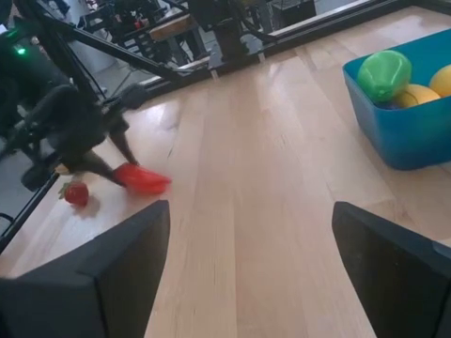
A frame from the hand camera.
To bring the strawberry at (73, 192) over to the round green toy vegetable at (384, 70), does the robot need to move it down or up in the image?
up

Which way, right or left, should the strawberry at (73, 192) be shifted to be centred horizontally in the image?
right

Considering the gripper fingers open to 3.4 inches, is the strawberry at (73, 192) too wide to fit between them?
no

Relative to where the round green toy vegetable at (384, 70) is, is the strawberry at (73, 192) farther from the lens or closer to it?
farther

